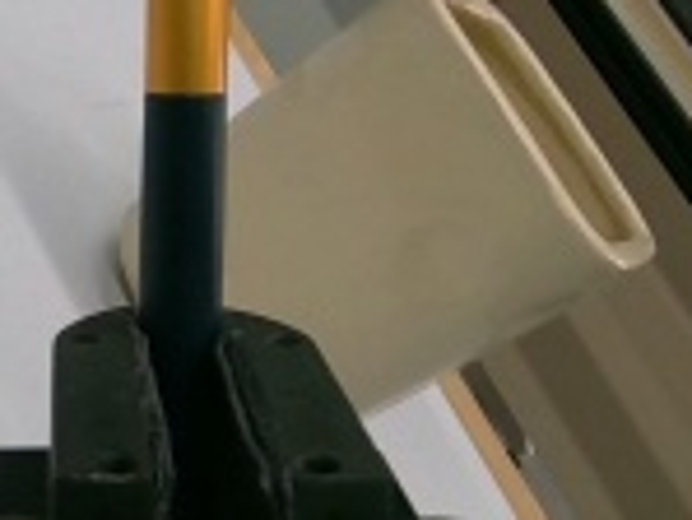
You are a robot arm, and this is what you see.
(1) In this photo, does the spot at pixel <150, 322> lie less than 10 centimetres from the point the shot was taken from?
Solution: yes
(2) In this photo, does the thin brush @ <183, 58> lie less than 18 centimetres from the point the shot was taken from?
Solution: yes
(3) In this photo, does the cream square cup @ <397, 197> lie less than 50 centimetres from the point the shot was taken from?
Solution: yes
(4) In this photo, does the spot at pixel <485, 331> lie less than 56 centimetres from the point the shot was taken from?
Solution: yes
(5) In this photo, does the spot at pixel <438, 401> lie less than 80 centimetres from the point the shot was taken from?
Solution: yes
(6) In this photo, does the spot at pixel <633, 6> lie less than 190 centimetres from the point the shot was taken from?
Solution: yes
